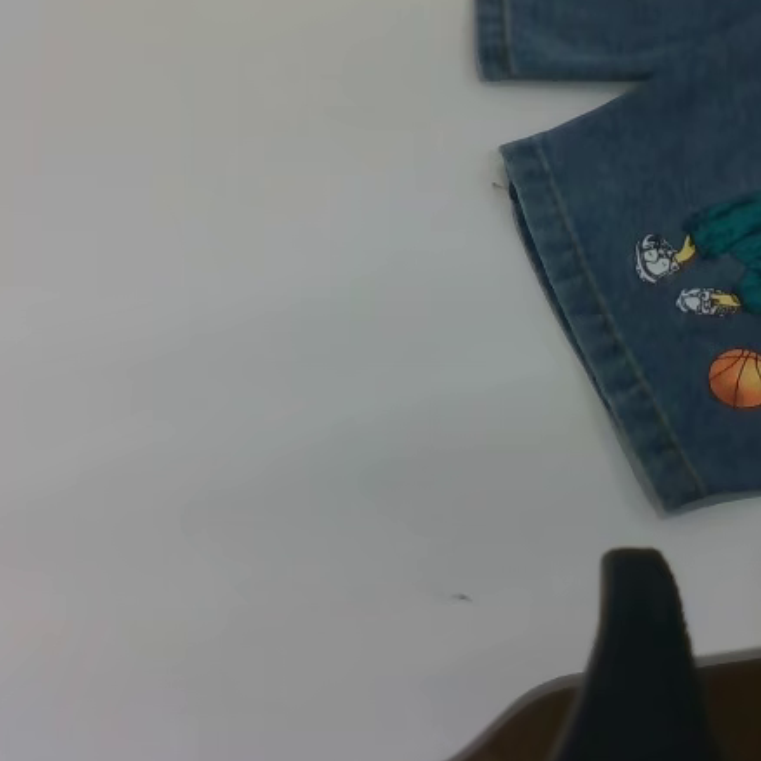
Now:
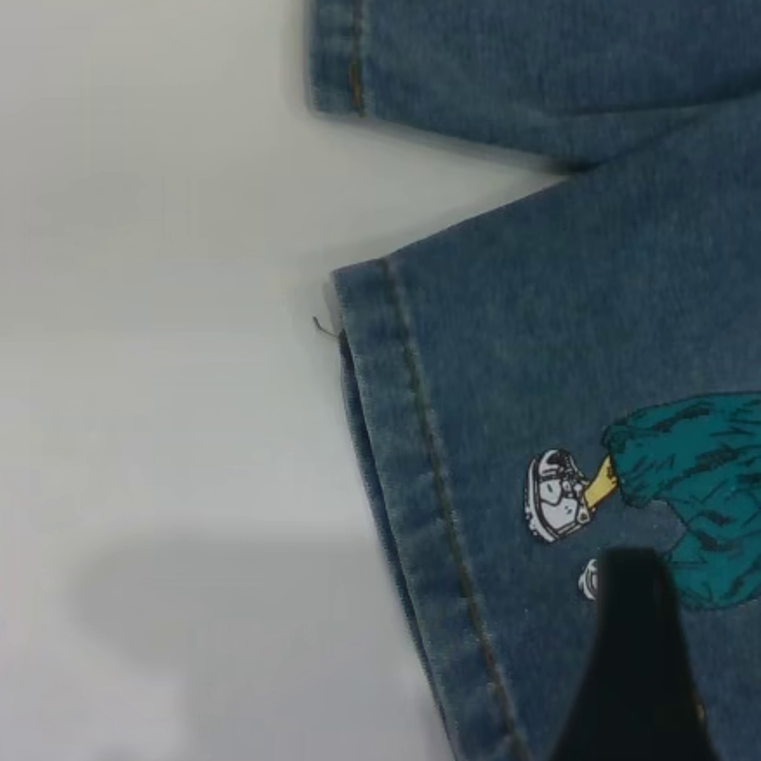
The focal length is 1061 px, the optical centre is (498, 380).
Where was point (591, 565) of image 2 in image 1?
[683, 293]
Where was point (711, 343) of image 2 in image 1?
[752, 165]
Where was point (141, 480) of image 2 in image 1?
[392, 276]
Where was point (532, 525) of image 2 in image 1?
[641, 275]
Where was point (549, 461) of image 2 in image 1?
[648, 240]
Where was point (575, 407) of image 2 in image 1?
[662, 208]
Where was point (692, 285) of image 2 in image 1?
[734, 135]
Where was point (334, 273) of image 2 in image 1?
[499, 147]
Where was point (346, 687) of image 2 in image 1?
[528, 375]
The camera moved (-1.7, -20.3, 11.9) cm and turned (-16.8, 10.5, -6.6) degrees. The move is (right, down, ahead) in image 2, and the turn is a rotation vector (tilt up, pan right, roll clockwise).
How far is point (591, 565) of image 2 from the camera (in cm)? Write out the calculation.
Same point in image 1: (683, 293)
Lens distortion: small
Corrected for the turn = (683, 293) rotated by (16.8, -10.5, 6.6) degrees = (519, -21)
Parallax in y = -21 - 565 = -586 px
Pixels from centre = -21 - 380 = -401 px
Depth = (focal length * move down - pixels from centre * move ahead) / parallax = (1061 * (-20.3) - (-401) * 11.9) / (-586) = (-21538.3 - (-4771.9)) / (-586) = -16766.4 / (-586) = 28.6 cm
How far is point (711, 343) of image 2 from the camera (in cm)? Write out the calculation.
Same point in image 1: (752, 165)
Lens distortion: small
Corrected for the turn = (752, 165) rotated by (16.8, -10.5, 6.6) degrees = (611, -154)
Parallax in y = -154 - 343 = -497 px
Pixels from centre = -154 - 380 = -534 px
Depth = (focal length * move down - pixels from centre * move ahead) / parallax = (1061 * (-20.3) - (-534) * 11.9) / (-497) = (-21538.3 - (-6354.6)) / (-497) = -15183.7 / (-497) = 30.6 cm
